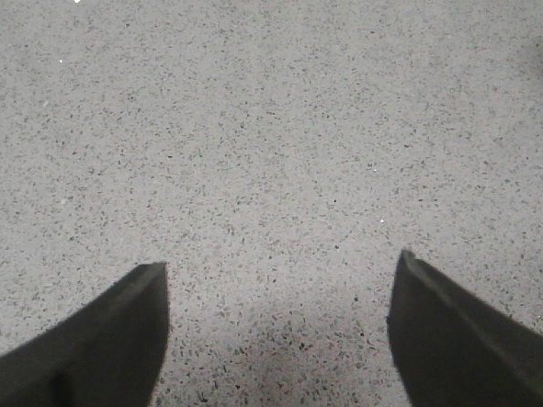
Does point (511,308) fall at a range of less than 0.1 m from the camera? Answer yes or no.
No.
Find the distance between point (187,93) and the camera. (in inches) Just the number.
13
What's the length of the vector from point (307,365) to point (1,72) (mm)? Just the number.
313
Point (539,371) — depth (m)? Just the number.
0.07
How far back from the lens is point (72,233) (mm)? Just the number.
281
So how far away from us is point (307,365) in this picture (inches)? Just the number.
10
